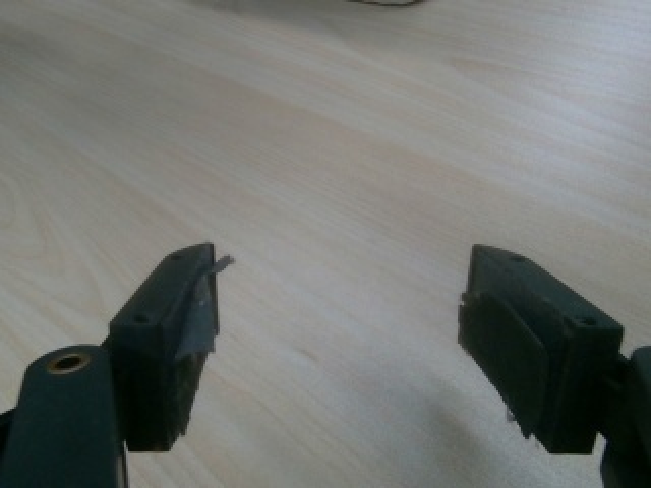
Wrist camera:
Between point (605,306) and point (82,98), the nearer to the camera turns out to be point (605,306).
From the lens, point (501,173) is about 0.18 metres away.
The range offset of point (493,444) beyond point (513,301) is 0.04 metres.
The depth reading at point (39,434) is 0.05 metres.
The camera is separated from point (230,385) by 0.14 metres.
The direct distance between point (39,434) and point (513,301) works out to 0.08 metres.
